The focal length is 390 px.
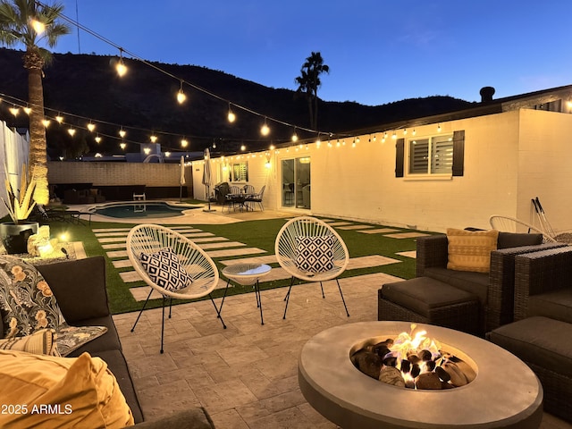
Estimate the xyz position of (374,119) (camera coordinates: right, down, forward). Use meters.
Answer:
(12.59, -13.61, 56.03)

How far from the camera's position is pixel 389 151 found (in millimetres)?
9445

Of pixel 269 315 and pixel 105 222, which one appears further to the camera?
pixel 105 222

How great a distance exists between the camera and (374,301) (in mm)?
3814

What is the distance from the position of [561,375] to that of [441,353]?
624 mm

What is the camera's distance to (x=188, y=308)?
3699mm

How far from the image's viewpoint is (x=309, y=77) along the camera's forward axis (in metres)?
28.8

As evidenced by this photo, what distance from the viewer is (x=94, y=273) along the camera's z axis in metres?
2.36

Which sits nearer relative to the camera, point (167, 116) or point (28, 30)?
point (28, 30)

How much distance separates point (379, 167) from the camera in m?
9.73

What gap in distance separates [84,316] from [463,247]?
2866 mm

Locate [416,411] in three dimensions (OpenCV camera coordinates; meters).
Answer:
(0.45, 0.68, 1.36)

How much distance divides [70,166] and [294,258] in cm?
2031

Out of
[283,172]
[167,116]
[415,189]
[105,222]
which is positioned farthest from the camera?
[167,116]

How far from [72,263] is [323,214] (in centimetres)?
997

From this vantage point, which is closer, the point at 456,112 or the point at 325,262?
the point at 325,262

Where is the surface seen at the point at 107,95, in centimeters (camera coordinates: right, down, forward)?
(-2302, -1540, 5059)

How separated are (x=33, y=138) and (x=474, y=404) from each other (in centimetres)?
1148

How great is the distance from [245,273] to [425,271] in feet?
5.06

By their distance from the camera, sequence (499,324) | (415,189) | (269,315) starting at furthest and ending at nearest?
(415,189) > (269,315) > (499,324)

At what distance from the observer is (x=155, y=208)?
1709 centimetres

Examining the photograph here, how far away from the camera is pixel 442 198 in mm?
8227

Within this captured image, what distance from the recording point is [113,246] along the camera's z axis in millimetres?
7004
